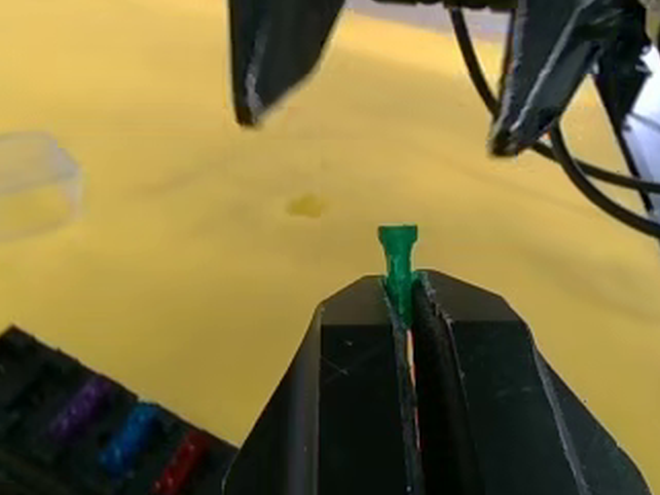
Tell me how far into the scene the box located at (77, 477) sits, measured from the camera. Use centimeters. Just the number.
18.9
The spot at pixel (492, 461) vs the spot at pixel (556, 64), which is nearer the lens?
spot at pixel (492, 461)
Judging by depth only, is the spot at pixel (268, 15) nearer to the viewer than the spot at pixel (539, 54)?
nope
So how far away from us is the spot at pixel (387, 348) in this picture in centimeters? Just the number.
7.5
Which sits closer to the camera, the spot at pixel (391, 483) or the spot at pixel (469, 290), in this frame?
spot at pixel (391, 483)
